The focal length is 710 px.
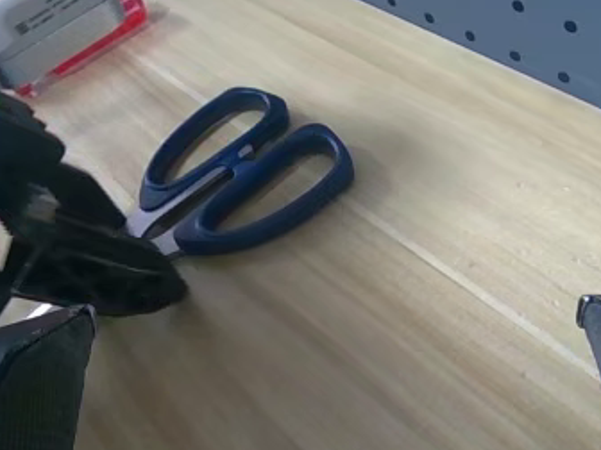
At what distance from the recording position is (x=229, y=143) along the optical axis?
1.015 ft

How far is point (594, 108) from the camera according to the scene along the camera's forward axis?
0.28 metres

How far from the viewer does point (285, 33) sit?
1.164ft

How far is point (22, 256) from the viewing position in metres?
0.20

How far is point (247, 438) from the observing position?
0.22 metres

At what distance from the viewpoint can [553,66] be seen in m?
0.29

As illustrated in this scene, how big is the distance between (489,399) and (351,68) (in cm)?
17.1

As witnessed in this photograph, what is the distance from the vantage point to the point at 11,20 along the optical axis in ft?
0.57

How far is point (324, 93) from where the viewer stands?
0.32 m

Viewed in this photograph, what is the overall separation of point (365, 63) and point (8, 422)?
279 millimetres

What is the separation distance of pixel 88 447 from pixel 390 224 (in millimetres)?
134

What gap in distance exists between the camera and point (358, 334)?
0.24 m

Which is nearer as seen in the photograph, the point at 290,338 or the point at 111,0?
the point at 111,0

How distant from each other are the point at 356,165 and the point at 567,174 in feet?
0.26

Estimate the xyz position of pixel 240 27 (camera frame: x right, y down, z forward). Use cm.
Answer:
(-3.1, -10.2, 36.5)

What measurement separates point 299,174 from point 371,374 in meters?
0.10

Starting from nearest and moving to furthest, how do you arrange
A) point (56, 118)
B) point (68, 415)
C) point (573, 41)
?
point (68, 415), point (573, 41), point (56, 118)

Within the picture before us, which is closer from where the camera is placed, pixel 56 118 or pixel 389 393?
pixel 389 393

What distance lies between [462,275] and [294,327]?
61mm

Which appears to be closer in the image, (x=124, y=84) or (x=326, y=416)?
(x=326, y=416)

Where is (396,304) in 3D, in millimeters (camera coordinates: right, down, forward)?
(33, 28, 243)

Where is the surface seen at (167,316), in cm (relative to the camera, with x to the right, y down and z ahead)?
(-5.0, 3.4, 25.7)

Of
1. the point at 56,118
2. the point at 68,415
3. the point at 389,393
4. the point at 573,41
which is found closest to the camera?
the point at 68,415
